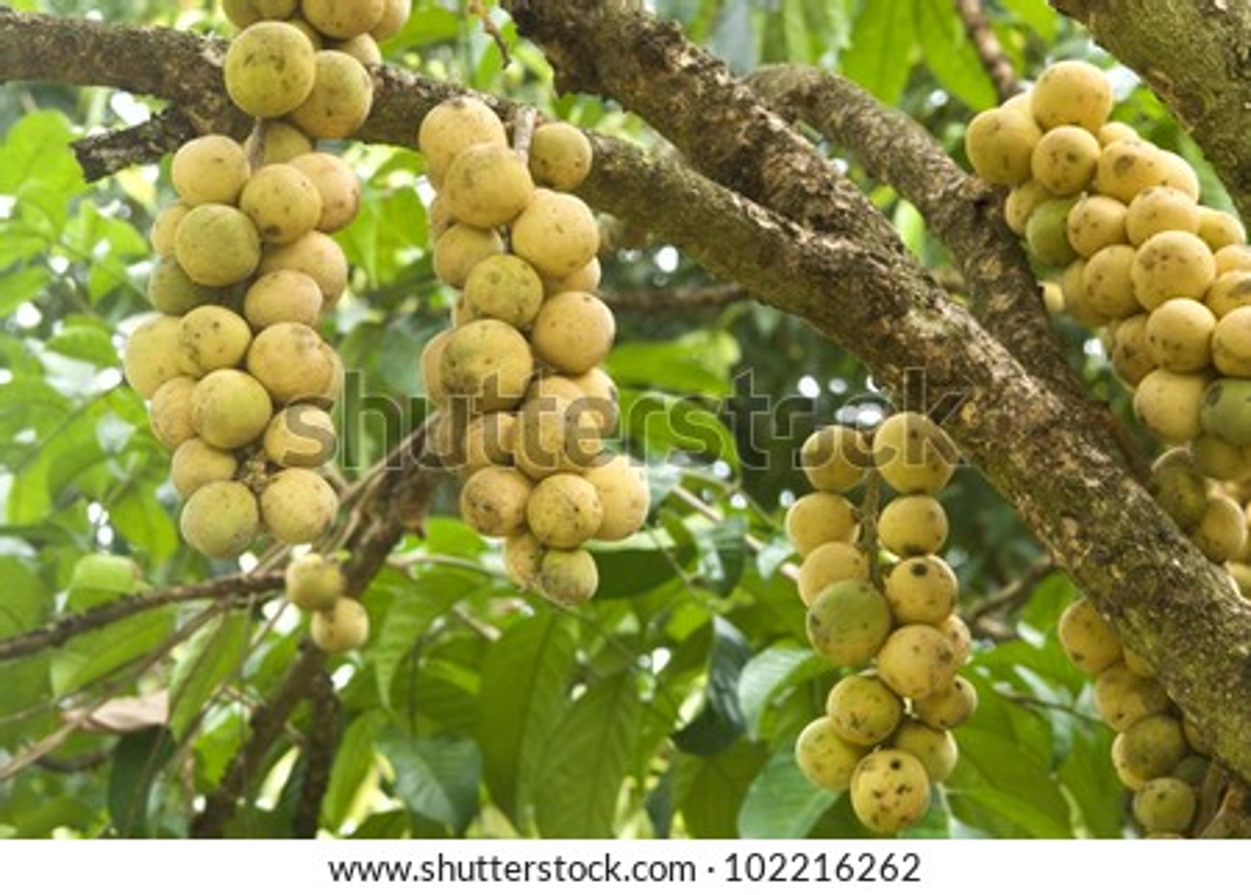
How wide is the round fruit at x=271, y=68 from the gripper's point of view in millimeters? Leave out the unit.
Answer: 36
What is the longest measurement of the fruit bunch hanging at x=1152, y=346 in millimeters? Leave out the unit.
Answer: 328
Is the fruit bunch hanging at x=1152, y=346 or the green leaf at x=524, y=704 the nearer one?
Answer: fruit bunch hanging
